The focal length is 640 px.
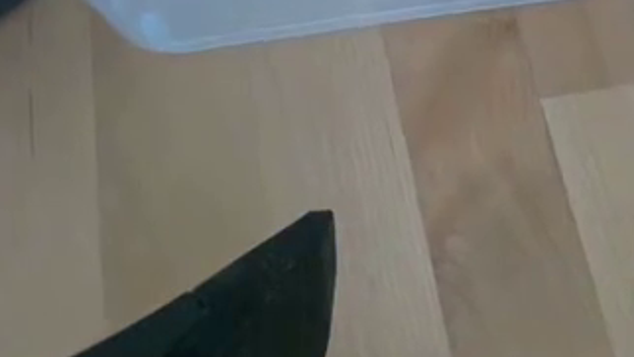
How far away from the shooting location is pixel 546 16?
0.701 ft

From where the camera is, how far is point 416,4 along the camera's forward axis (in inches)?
7.99

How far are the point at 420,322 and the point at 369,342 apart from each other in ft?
0.051

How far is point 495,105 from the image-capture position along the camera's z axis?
0.203 metres

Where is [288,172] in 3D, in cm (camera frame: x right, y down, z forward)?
(-0.8, -0.2, 19.9)

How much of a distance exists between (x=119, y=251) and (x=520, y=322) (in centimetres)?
11.6

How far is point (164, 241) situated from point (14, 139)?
5.6 centimetres

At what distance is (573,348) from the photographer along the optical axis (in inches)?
6.96

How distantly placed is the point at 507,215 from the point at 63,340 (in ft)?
0.421

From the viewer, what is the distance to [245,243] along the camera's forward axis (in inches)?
7.57

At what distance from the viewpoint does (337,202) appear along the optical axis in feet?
0.640

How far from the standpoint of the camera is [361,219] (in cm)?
19.3

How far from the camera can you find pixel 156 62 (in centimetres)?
21.3

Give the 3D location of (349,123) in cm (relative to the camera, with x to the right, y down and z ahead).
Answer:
(1.1, -1.8, 20.3)

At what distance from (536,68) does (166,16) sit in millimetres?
118

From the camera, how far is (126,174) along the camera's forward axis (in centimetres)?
20.1

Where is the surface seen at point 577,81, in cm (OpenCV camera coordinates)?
(8.8, -3.3, 20.5)

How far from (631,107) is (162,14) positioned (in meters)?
0.151
